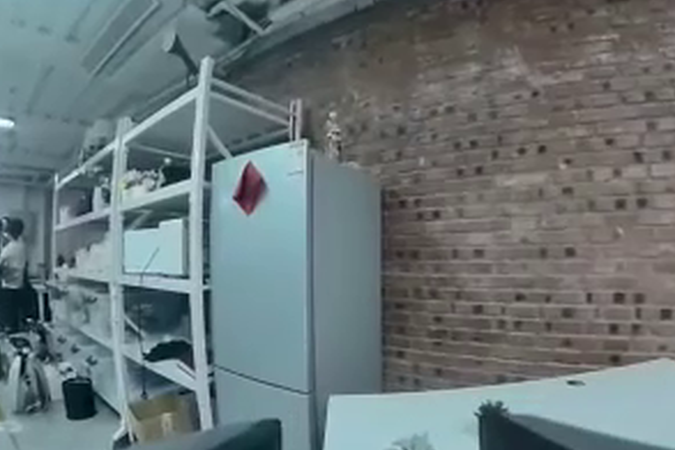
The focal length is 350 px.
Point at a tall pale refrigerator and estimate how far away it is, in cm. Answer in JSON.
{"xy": [298, 264], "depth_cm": 107.8}
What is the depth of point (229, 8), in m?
1.614
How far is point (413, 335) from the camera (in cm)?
149.0
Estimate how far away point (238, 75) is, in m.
2.162
